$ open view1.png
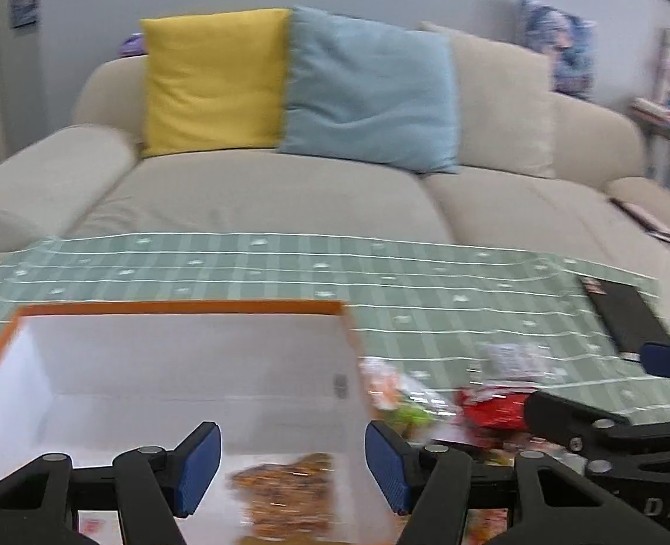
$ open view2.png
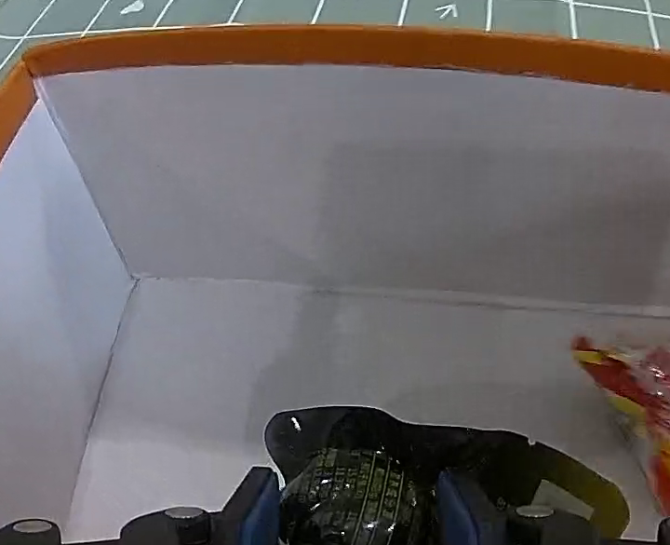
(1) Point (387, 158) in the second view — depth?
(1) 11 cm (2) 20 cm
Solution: (2) 20 cm
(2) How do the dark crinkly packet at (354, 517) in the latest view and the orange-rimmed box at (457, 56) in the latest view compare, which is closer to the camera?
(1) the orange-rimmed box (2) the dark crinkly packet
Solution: (2) the dark crinkly packet
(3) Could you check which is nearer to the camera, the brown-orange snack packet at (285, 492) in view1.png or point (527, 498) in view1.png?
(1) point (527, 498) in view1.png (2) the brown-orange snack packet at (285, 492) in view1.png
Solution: (1) point (527, 498) in view1.png
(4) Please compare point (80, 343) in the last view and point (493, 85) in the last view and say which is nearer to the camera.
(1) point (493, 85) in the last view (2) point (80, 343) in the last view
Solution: (1) point (493, 85) in the last view
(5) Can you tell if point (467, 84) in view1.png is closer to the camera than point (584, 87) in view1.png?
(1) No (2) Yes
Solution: (2) Yes
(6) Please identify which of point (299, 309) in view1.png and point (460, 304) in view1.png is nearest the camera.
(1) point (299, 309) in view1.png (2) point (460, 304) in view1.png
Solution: (1) point (299, 309) in view1.png
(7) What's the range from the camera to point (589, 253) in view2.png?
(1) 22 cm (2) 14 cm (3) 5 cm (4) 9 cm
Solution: (1) 22 cm
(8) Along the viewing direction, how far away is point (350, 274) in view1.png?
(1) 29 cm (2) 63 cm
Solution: (2) 63 cm
